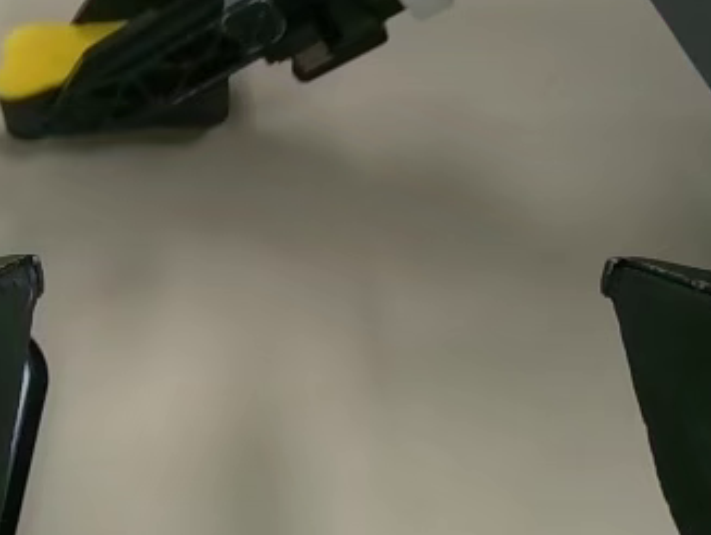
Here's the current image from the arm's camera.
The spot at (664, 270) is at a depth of 9.8 centimeters.
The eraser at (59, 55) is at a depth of 24.3 centimeters.
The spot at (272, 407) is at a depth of 20.8 centimeters.
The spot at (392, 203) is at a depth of 24.9 centimeters.
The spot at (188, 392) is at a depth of 20.8 centimeters.
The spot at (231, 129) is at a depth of 26.9 centimeters.
